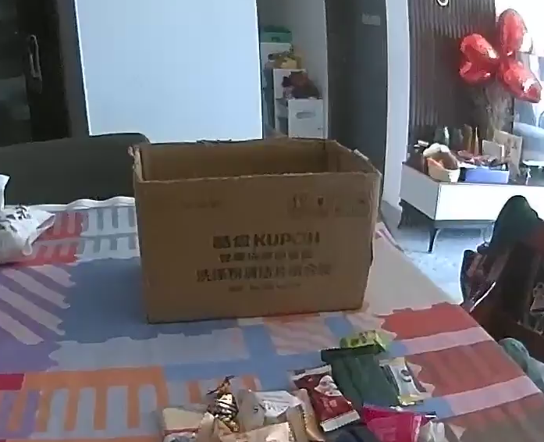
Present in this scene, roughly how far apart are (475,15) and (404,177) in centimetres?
111.3

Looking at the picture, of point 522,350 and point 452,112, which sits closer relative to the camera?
point 522,350

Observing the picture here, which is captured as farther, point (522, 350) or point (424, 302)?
point (522, 350)

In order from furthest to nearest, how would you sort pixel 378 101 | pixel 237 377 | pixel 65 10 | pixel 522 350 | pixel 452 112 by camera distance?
pixel 378 101, pixel 452 112, pixel 65 10, pixel 522 350, pixel 237 377

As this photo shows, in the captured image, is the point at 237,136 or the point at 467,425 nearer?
the point at 467,425

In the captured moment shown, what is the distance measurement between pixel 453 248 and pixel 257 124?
1.472m

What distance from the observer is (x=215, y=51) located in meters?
1.543

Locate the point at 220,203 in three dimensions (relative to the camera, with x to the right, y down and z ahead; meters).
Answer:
(-0.045, -0.015, 0.422)

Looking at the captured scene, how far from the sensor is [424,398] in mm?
373

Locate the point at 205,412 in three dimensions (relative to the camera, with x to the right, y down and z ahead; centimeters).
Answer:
(-4.6, 14.3, 33.9)

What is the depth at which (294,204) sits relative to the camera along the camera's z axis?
438 mm

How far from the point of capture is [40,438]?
0.296 metres

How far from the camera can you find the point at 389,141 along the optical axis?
2923 mm

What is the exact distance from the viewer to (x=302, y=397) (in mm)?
353

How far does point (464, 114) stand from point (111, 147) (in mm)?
2425

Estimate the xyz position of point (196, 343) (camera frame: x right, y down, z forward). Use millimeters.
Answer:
(-68, 113, 430)

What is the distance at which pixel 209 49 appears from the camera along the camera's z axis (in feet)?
5.033

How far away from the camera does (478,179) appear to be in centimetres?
243.5

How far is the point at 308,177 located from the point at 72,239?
0.394 meters

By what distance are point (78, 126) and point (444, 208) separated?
1835 millimetres

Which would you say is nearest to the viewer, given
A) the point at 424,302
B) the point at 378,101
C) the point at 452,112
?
the point at 424,302

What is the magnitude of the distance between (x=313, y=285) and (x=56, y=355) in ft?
0.847

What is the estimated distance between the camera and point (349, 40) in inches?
133.73
